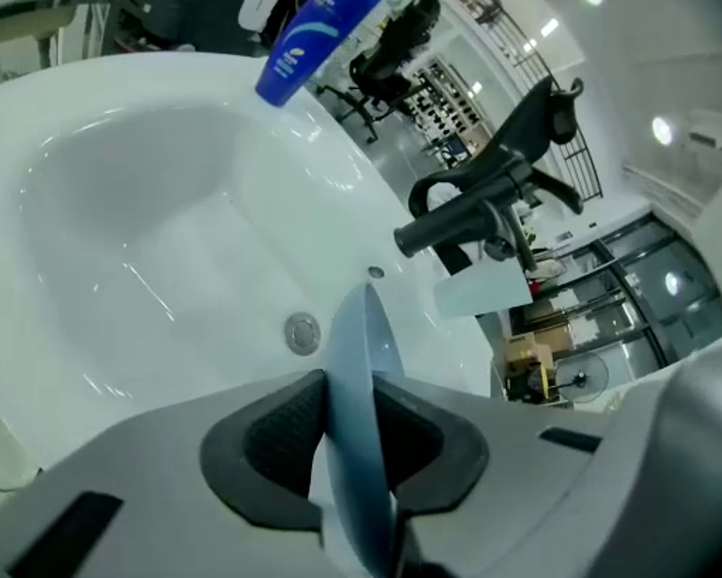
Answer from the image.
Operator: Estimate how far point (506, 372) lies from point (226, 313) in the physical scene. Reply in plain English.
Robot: Roughly 355 centimetres.
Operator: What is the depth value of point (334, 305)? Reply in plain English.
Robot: Looks like 30 centimetres.
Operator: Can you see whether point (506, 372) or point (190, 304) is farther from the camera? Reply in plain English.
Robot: The farther one is point (506, 372).
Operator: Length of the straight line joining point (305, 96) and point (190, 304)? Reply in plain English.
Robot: Roughly 31 centimetres in a straight line.
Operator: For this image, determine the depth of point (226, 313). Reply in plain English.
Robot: Point (226, 313) sits about 21 centimetres away.
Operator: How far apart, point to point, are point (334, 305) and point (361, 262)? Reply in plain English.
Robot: ~7 centimetres
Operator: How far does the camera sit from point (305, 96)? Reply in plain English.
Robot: Roughly 23 centimetres from the viewpoint.
